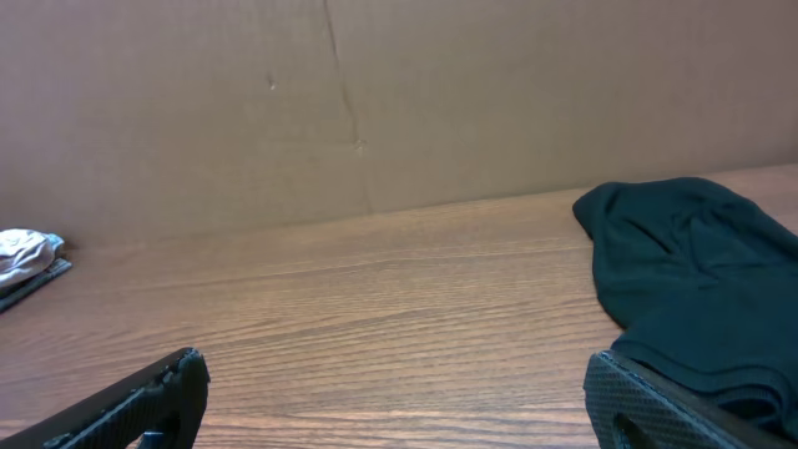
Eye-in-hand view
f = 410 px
The gap between the jaw tips and the black garment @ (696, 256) is about 407 mm.
